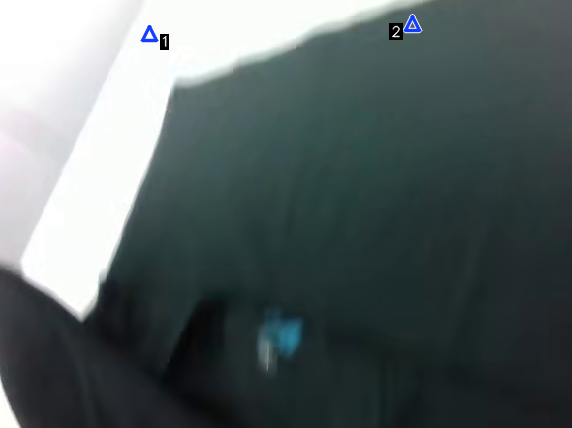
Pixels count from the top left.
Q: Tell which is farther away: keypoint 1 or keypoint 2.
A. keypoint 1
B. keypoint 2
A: A
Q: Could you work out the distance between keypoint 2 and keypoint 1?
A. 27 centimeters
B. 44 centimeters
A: B
